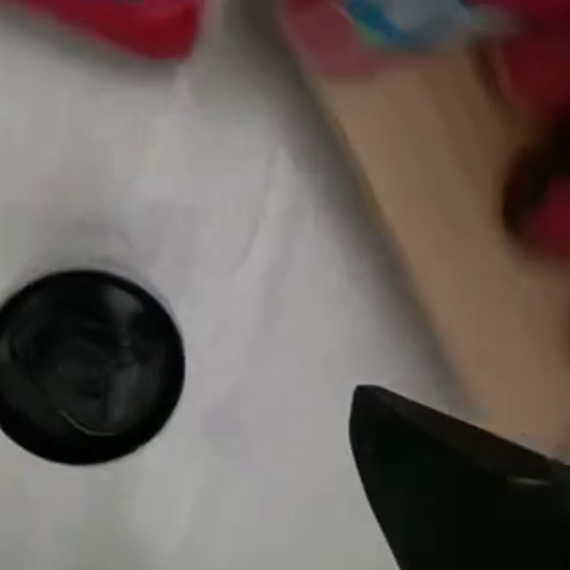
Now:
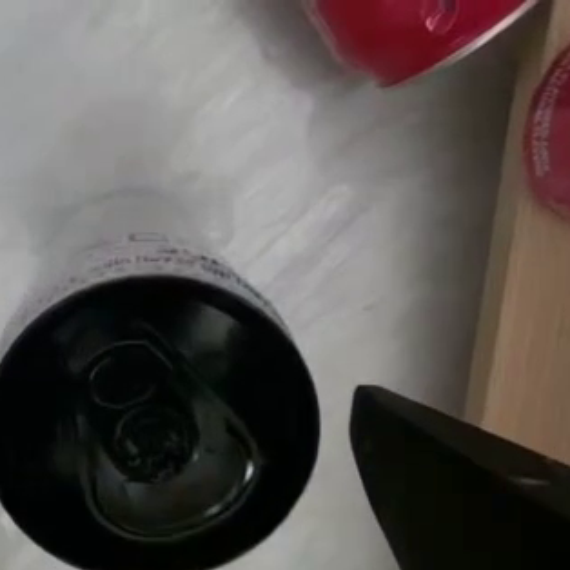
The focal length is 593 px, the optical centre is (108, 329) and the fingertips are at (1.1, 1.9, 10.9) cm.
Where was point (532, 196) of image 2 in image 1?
[331, 76]
